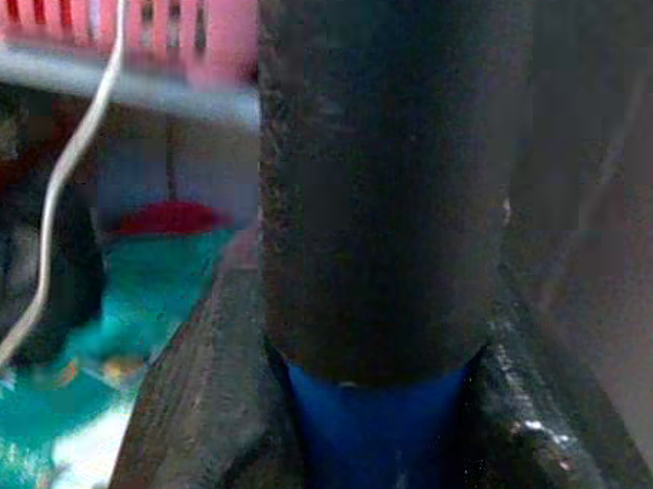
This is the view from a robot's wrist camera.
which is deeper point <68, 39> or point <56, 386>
point <56, 386>

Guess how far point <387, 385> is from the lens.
2.3 inches

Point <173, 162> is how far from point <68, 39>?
16.9 inches

